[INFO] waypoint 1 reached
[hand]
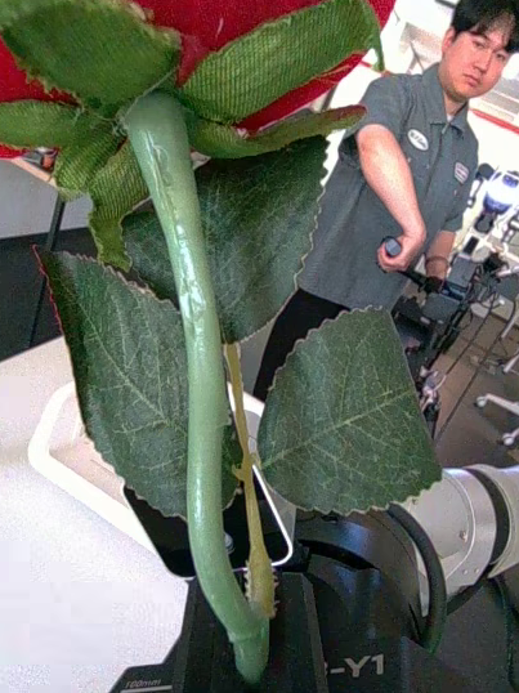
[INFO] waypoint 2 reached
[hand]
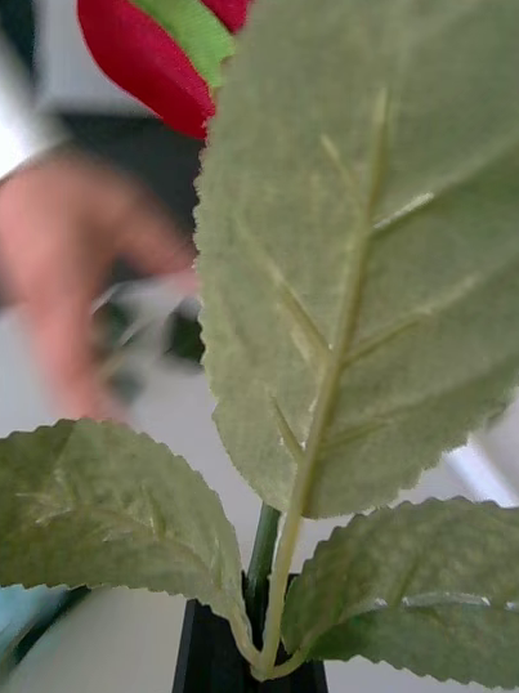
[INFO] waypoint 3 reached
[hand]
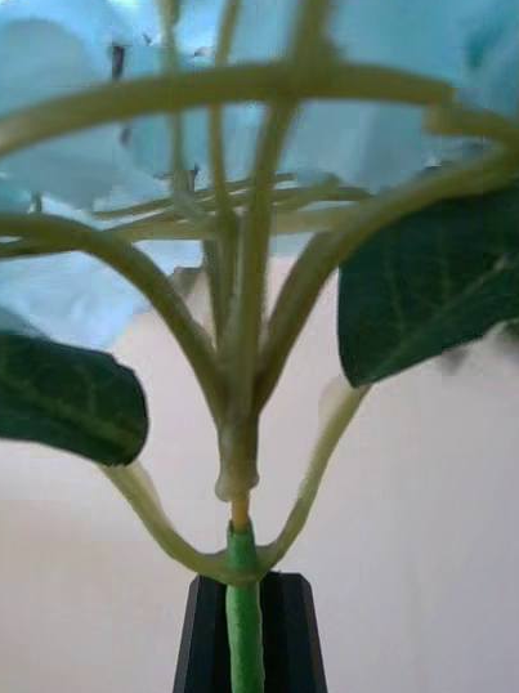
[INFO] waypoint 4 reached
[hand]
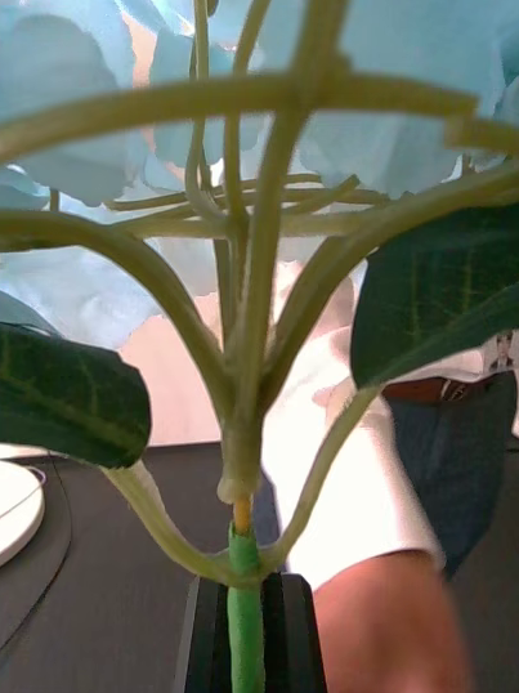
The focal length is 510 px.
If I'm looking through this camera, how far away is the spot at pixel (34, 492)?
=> 6ft
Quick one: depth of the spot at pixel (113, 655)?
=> 4ft
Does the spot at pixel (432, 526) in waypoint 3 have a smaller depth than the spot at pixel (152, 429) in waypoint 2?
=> Yes
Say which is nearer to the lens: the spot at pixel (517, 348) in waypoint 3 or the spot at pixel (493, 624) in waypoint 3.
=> The spot at pixel (493, 624) in waypoint 3
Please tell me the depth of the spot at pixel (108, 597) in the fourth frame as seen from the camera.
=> 5ft
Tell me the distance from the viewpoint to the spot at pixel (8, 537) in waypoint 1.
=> 2ft
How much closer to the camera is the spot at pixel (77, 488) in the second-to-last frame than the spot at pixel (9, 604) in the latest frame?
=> 3ft
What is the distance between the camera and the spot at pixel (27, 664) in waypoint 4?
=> 4ft
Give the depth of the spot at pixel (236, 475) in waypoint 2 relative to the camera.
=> 2ft
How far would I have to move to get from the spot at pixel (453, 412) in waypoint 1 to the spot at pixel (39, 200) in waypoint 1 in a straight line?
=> 9ft
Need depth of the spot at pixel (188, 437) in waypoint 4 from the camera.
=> 7ft
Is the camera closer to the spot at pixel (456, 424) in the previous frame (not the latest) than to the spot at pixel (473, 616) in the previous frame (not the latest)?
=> No
